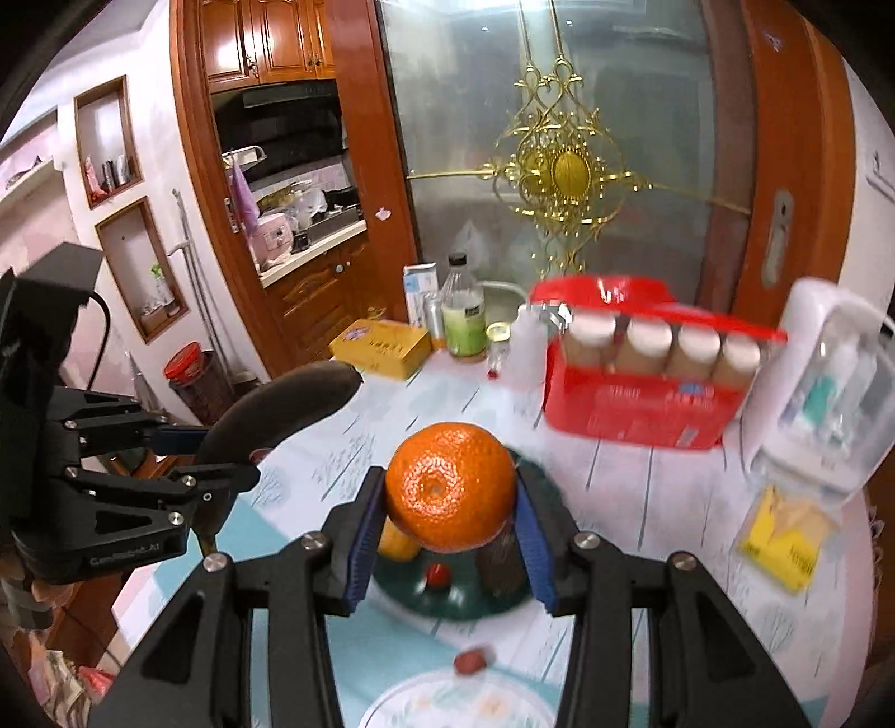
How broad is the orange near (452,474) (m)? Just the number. 0.04
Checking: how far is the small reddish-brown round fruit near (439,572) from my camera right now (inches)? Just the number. 13
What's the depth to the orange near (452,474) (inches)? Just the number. 4
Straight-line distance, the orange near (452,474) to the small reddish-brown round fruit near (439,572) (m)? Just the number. 0.27
